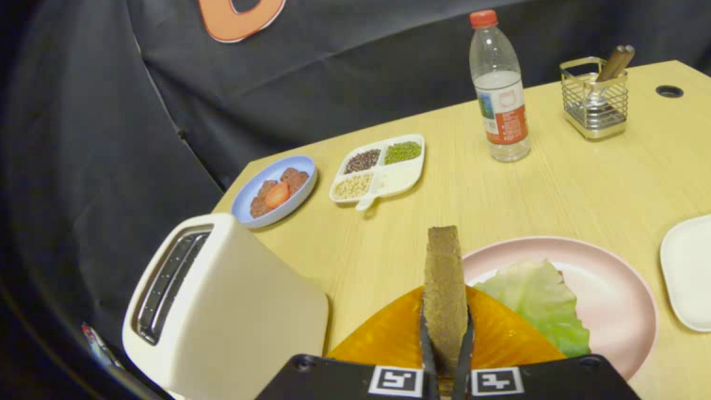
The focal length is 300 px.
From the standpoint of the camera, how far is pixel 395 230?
0.381m

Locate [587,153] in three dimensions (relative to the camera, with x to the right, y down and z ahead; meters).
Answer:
(0.310, -0.064, 0.320)

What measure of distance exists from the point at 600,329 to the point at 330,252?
32.3cm

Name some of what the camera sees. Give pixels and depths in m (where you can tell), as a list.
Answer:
- water bottle (498, 92)
- wooden table (599, 186): 0.272 m
- wire holder (595, 96)
- green leaf (541, 299)
- pink plate (608, 284): 0.181 m
- blue plate (275, 189): 0.543 m

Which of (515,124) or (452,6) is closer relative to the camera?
(515,124)

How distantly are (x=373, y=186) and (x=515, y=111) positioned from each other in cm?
23.3

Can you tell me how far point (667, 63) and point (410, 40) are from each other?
68.5 centimetres

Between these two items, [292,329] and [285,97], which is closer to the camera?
[292,329]

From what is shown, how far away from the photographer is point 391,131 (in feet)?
1.995

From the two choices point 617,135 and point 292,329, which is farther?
point 617,135

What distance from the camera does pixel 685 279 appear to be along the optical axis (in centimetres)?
13.5

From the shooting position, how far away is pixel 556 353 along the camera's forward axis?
0.072 m

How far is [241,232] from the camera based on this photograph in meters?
0.236

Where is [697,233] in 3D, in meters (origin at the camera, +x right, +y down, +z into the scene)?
(0.312, 0.062, 0.147)

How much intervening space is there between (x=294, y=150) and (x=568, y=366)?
2.418 feet

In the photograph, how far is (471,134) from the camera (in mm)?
480

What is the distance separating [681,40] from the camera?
32.3cm

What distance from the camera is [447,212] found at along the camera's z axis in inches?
14.32
